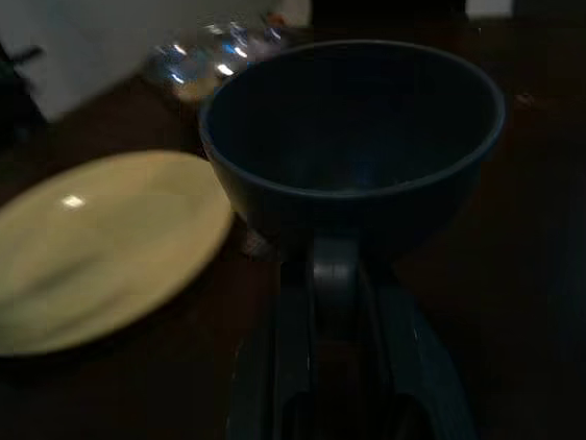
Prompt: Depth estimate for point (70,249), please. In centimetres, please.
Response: I'd estimate 28.9cm.

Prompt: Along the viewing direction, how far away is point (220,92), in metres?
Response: I'd say 0.136m.

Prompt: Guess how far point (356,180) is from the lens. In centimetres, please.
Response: That's 17.4cm.

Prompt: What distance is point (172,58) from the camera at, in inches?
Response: It's about 16.7in away.

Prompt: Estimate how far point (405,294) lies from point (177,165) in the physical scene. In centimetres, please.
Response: 27.5cm or so.

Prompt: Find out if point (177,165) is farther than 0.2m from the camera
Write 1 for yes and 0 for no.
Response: 1

